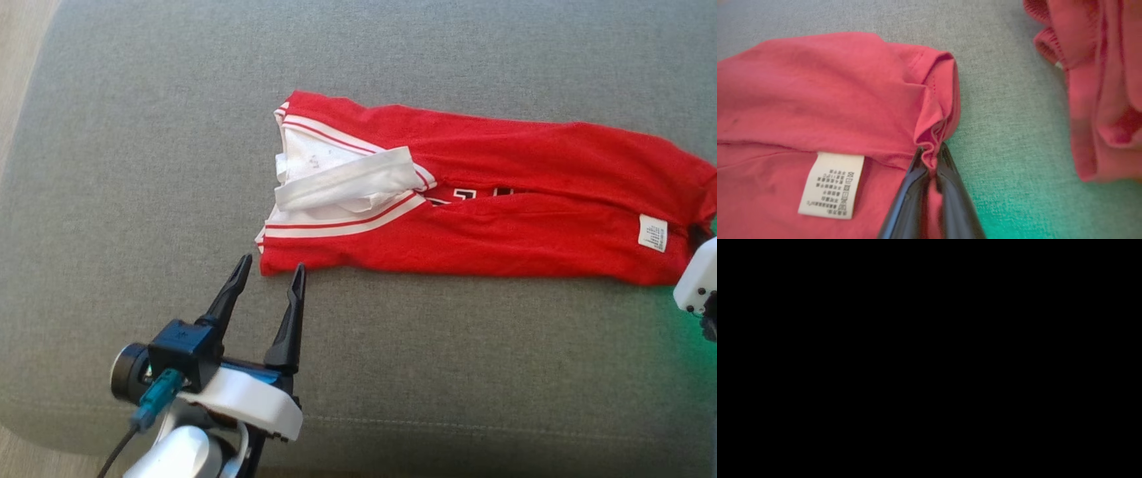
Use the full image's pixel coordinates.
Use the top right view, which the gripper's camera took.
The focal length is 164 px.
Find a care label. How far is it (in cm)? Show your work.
Position in the image: (832, 184)
Edge pixels: (824, 216), (837, 154)
Size in the image = √((837 - 824)² + (216 - 154)²) = 63 px
Real size ≈ 3.4 cm
Distance = focal length × real size / size in the image = 164 × 3.4 / 63 = 8.9 cm
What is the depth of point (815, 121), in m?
0.10
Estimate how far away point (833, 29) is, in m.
0.14
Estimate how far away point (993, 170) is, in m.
0.10
